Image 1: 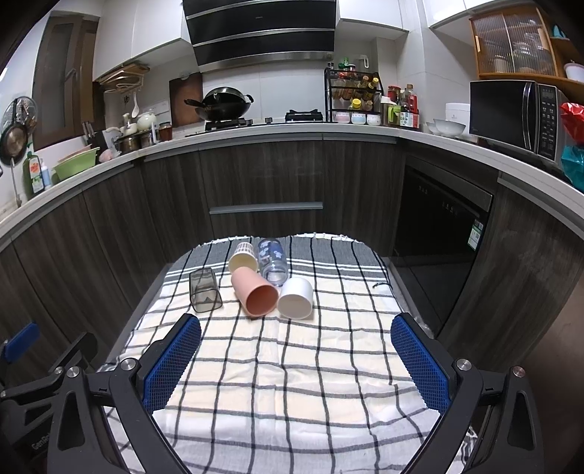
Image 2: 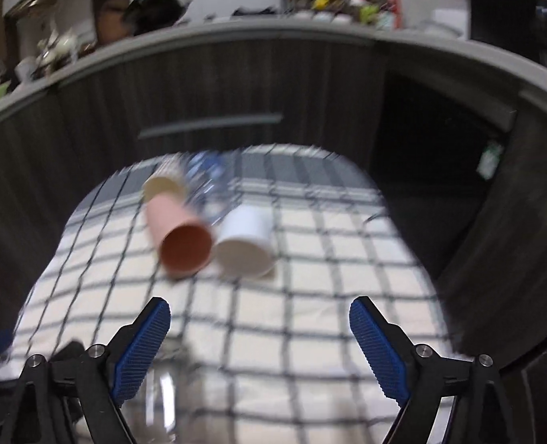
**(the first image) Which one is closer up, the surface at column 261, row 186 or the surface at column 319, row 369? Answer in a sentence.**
When the surface at column 261, row 186 and the surface at column 319, row 369 are compared by distance to the camera, the closer is the surface at column 319, row 369.

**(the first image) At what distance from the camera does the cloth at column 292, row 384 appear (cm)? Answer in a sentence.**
The cloth at column 292, row 384 has a depth from the camera of 29.9 centimeters.

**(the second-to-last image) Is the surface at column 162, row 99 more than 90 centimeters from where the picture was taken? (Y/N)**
Y

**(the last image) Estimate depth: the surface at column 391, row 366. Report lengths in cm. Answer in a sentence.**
The camera depth at the surface at column 391, row 366 is 7.0 centimeters.

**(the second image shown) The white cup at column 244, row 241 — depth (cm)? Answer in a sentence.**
The white cup at column 244, row 241 lies at roughly 24.2 centimeters from the camera.

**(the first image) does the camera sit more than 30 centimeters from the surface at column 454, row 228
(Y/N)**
Y

